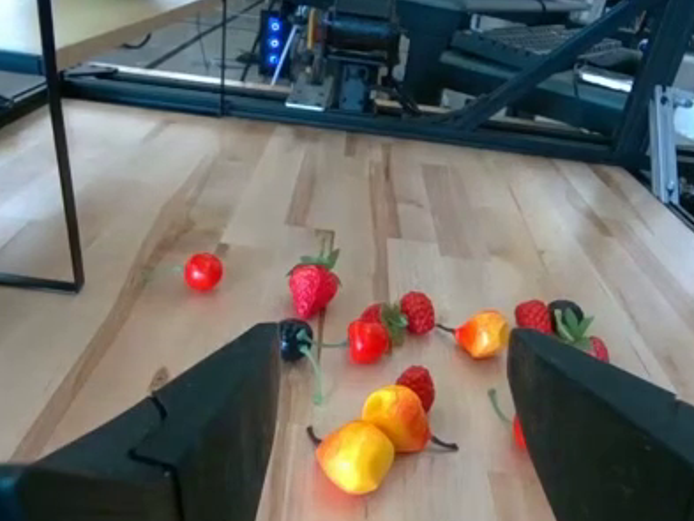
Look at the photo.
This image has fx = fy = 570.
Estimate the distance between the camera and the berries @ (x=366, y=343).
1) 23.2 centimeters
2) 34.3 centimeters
2
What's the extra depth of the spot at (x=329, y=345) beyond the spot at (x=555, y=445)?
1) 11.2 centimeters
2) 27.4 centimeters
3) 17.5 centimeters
2
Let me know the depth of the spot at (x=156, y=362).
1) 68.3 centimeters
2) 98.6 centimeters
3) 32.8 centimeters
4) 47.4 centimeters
3
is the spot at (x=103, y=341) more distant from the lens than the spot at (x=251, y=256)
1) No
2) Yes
1
